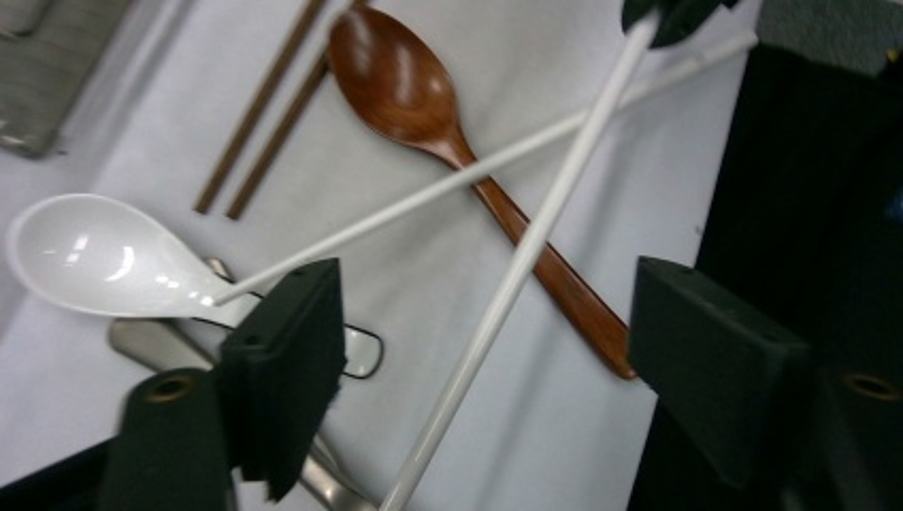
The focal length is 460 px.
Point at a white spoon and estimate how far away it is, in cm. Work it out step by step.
Position in the image: (99, 260)
Edge pixels: (117, 315), (149, 218)
Span in pixels = √((149 − 117)² + (315 − 218)²) = 102 px
Physical span ≈ 3.7 cm
Depth = focal length × physical span ÷ span in pixels = 460 × 3.7 ÷ 102 = 16.7 cm
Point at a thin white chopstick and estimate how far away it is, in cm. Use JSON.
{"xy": [682, 71], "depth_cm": 20.2}
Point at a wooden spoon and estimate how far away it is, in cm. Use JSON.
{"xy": [392, 79], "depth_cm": 18.2}
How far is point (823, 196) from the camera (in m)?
0.23
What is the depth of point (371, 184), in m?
0.19
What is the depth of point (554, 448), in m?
0.17
